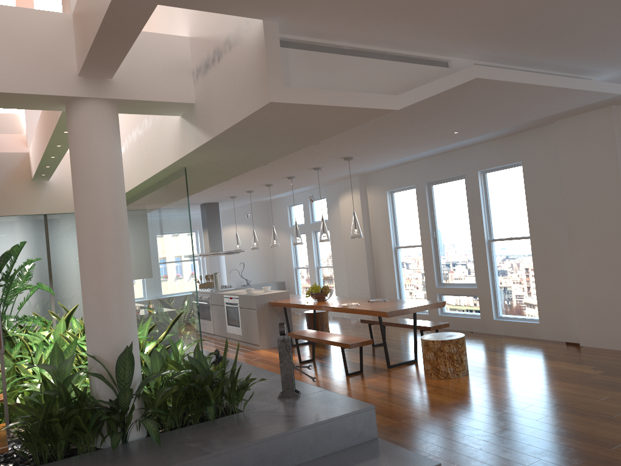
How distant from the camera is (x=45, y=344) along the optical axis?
16.9 feet

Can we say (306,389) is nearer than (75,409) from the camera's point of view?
No

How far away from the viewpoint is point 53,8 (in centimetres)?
868

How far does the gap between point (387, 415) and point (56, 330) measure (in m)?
3.16

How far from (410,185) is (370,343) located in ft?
12.1

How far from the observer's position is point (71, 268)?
734 centimetres

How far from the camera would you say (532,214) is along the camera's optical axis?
6981mm

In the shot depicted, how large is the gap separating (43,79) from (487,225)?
6.11 m

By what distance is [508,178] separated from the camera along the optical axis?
291 inches

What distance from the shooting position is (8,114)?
23.5 feet

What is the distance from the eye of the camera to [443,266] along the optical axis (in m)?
8.52

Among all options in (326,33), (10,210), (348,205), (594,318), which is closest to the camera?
(326,33)

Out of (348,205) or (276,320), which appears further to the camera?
(348,205)

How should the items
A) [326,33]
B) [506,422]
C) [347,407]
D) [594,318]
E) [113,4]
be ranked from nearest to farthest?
[113,4], [326,33], [347,407], [506,422], [594,318]

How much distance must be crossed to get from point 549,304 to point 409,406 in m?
3.09

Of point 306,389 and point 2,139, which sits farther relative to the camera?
point 2,139

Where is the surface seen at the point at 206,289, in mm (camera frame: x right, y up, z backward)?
(-1982, -1080, -10246)

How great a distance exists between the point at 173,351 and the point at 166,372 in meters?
0.83

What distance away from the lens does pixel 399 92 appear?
137 inches

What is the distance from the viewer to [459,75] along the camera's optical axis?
3.60 m

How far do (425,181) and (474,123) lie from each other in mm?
3394

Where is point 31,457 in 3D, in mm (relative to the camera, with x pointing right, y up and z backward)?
(-1744, -1406, -3366)

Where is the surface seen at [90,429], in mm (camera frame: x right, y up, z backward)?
(-1305, -1165, -3193)
